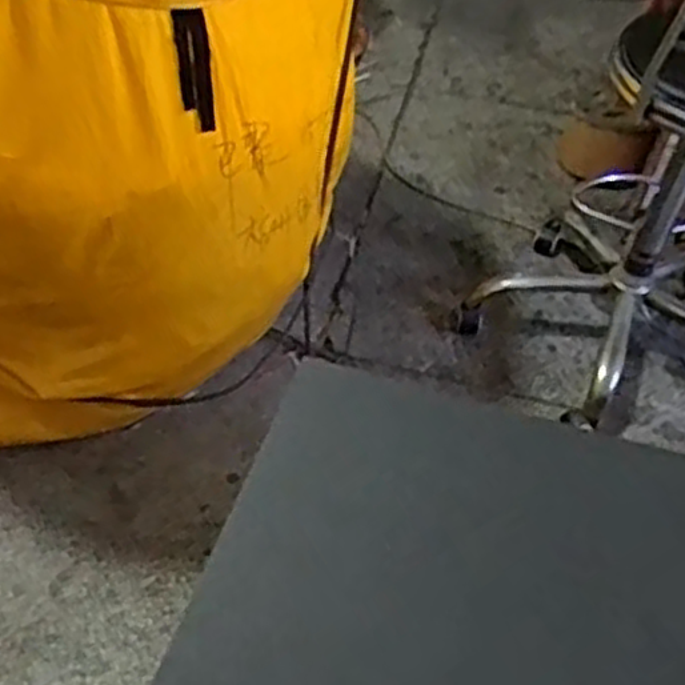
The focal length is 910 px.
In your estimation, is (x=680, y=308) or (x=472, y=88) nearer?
(x=680, y=308)

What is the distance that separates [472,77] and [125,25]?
6.139 ft

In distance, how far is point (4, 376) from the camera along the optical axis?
4.816 ft

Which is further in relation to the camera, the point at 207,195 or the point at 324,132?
the point at 324,132

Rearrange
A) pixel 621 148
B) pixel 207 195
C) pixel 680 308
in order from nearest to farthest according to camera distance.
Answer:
1. pixel 207 195
2. pixel 680 308
3. pixel 621 148

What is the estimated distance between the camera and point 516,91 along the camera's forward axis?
9.345 ft

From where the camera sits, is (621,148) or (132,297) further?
(621,148)

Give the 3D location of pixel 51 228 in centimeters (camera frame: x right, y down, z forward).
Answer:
(-43.2, -16.8, 131.9)

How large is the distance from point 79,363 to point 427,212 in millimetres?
1191

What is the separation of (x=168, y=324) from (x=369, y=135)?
3.824 feet

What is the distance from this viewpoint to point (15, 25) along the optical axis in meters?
1.131

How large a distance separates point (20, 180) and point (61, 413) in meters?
0.432

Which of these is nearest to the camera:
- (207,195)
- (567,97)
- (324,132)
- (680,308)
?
(207,195)

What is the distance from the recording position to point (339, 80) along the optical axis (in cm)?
149.5

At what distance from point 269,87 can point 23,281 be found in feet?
1.562

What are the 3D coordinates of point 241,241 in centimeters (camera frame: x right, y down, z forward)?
(-15.9, -15.4, 141.3)

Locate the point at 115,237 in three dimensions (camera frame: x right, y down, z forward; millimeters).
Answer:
(-338, -154, 1328)

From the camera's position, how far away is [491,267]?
2175 millimetres

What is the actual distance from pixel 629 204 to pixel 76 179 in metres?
1.572

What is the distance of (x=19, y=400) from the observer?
58.21 inches

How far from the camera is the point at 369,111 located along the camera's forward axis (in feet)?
8.372

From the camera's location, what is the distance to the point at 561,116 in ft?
8.736

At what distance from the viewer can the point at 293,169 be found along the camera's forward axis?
4.692ft
